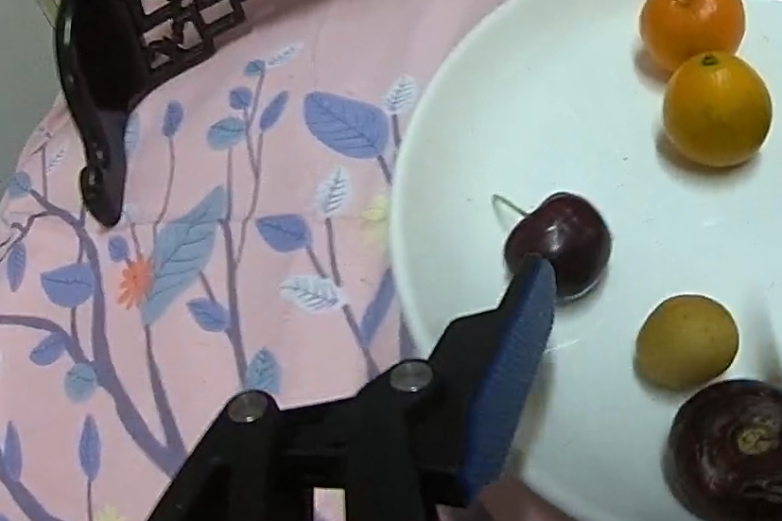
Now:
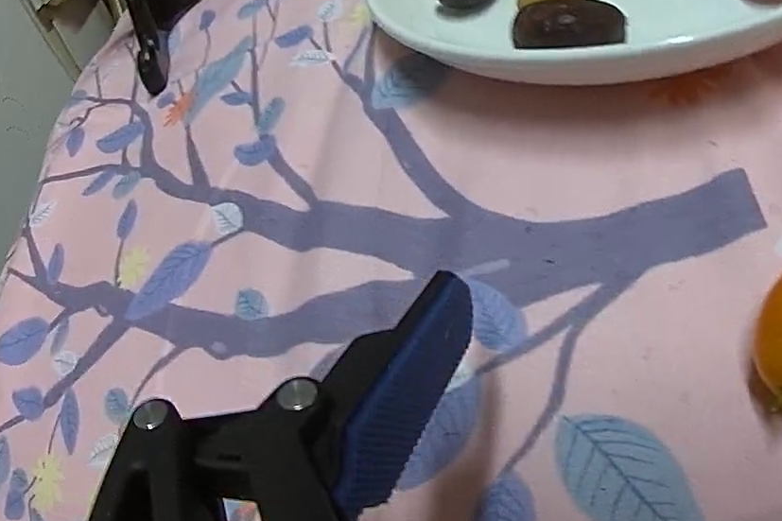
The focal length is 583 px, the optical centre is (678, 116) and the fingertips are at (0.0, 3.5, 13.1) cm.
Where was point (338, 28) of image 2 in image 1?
[347, 237]
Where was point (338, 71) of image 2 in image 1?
[356, 336]
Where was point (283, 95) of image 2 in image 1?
[274, 350]
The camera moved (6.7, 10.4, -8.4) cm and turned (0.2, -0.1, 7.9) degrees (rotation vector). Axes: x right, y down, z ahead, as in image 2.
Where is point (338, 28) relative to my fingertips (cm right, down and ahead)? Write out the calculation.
In image 1: (347, 237)
Lens distortion: too large to triangulate
Depth by eye: about 26.0 cm
Right of the camera: about -17.5 cm
Down from the camera: about -4.5 cm
Offset = (right, down, depth) - fingertips = (-17.5, -4.5, 26.0) - (0.0, 3.5, 13.1) = (-17.5, -8.0, 12.9) cm
Between the fingers? no
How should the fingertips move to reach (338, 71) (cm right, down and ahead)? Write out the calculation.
In image 1: (356, 336)
Lens distortion: too large to triangulate
Depth by eye: about 23.4 cm
Right of the camera: about -15.6 cm
Down from the camera: about -2.1 cm
Offset = (right, down, depth) - fingertips = (-15.6, -2.1, 23.4) - (0.0, 3.5, 13.1) = (-15.6, -5.6, 10.3) cm
Between the fingers? no
